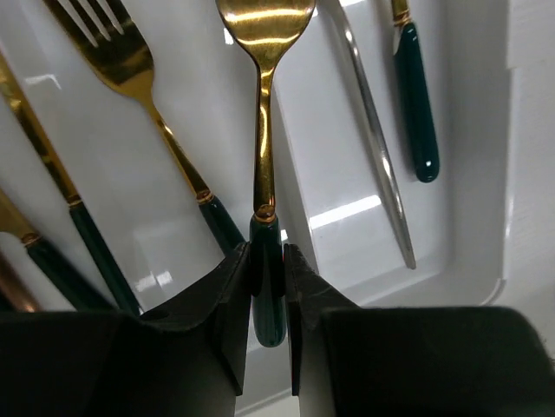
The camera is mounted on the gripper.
Input: Which one is less deep in the scene, the dark green handle at (417, 110) or the spoon at (266, 28)?
Output: spoon
Input: What is the depth value of the white tray? [inches] Just the number.
Output: 6.2
Input: dist the spoon at (266, 28) to the white tray at (141, 204)? [inches] Just the number.
Output: 3.7
